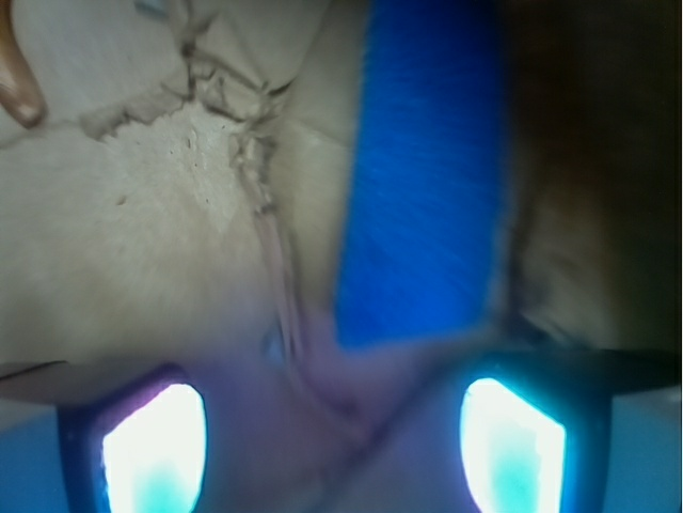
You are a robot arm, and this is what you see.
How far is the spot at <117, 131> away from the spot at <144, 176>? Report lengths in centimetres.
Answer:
1.4
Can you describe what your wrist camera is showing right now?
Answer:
I see a bright blue, roughly rectangular object over a pale, creased surface with cracks or folds running across it. Two glowing white and cyan shapes, which look like parts of my gripper, are at the bottom left and bottom right. The right side of the view is dark, and the picture is somewhat blurry.
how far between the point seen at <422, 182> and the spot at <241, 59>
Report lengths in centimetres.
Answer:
5.5
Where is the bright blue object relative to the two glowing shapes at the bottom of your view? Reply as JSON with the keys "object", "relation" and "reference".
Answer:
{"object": "bright blue object", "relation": "above in the view", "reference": "two glowing shapes"}
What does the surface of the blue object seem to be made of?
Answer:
Something fuzzy, like fabric or felt
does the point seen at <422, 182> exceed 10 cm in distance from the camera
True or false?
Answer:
false
